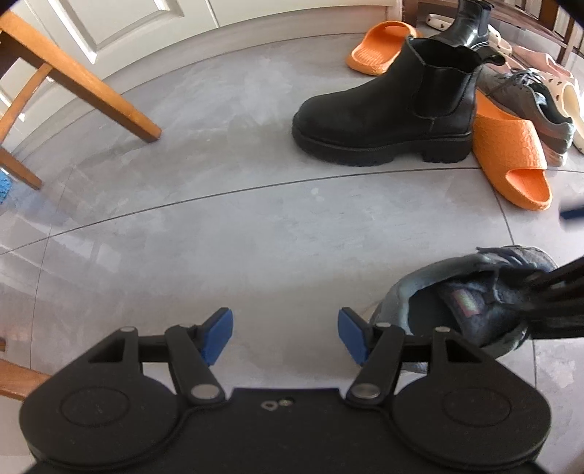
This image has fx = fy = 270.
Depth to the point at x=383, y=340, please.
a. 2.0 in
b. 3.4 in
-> b
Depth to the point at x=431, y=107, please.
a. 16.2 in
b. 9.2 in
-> b
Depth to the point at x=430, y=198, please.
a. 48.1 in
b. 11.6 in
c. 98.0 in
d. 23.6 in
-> b
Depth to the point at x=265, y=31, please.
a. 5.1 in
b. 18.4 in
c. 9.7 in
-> b
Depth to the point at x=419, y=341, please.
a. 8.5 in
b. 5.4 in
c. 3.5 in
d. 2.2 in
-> c
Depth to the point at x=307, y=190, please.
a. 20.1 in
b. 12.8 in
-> b
